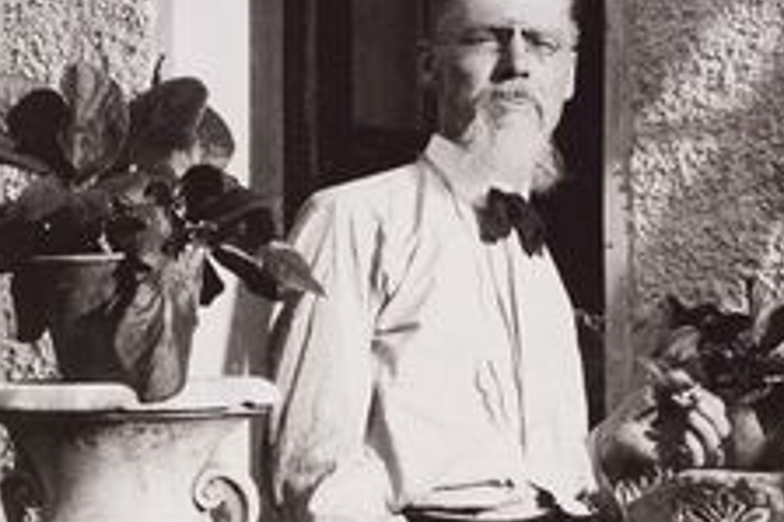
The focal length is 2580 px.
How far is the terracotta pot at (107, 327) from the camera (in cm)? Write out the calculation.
Endpoints: (17, 325), (198, 325)
True size ≈ 27.1 cm
Size in pixels = 198 - 17 = 181 px
Distance from the camera = focal length × true size / size in pixels = 2580 × 27.1 / 181 = 386.3 cm
